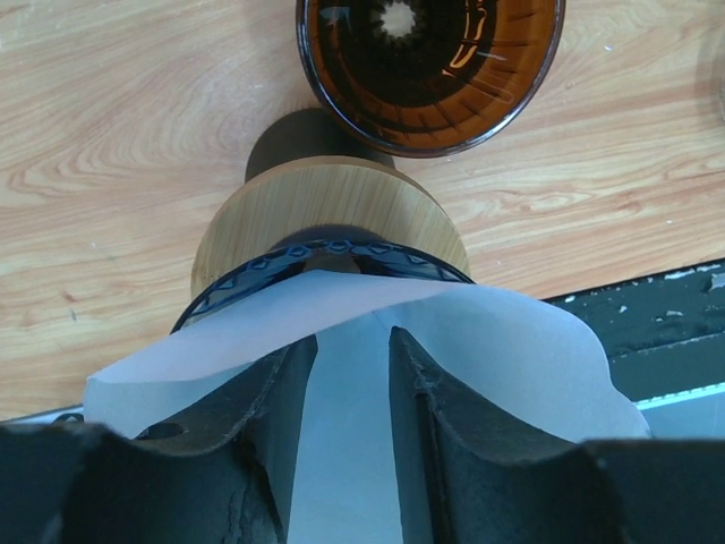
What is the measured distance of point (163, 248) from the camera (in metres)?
0.313

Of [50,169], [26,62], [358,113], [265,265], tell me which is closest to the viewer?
[265,265]

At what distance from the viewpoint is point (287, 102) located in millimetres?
278

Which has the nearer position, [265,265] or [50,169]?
[265,265]

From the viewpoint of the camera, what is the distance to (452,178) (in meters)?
0.308

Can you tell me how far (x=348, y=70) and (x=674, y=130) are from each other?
211 millimetres

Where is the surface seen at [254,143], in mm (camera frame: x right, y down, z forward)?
(-64, -76, 287)

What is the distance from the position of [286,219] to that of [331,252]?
28 mm

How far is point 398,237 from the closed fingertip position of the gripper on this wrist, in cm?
3.6

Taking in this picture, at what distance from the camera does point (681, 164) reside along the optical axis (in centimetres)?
31.8

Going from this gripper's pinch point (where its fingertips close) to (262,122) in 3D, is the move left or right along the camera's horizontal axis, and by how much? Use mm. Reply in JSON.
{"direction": "left", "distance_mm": 53}

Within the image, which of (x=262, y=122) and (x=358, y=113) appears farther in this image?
(x=262, y=122)

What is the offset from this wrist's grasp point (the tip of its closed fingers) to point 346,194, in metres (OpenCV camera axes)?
(0.000, -0.043, 0.006)

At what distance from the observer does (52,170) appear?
284 millimetres

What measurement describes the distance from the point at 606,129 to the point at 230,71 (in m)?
0.226

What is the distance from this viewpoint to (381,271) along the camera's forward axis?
143 millimetres

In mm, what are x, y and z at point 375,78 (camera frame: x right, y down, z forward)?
(7, -99, 252)

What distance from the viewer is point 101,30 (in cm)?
25.3

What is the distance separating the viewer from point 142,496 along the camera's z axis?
37 millimetres

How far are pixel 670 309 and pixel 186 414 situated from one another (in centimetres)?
38.9

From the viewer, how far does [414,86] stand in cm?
24.7

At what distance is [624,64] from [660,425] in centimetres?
30.8

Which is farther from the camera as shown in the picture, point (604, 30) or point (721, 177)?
point (721, 177)

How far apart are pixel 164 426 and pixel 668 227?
1.188 ft

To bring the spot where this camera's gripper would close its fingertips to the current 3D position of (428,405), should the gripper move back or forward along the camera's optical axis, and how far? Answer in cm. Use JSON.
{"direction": "back", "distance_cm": 6.4}

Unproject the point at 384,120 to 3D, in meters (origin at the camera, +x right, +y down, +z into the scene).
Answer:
(0.010, -0.068, 0.221)

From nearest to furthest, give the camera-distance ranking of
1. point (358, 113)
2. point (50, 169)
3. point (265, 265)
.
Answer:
point (265, 265), point (358, 113), point (50, 169)
